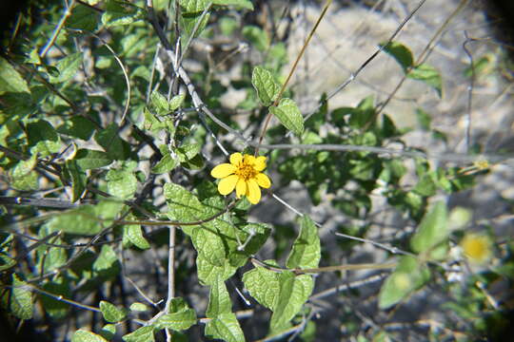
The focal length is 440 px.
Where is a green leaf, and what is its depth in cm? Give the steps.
Pixel: (290, 297)
Edge pixels: (274, 330), (302, 275)
Span in pixels = sqrt((302 - 274)**2 + (330 - 275)**2) = 62 px
Real span ~ 2.8 cm
Distance = focal length * real span / span in pixels = 440 * 2.8 / 62 = 19.9 cm
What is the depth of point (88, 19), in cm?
23.8
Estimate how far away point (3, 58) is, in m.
0.22
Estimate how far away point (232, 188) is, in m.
0.23
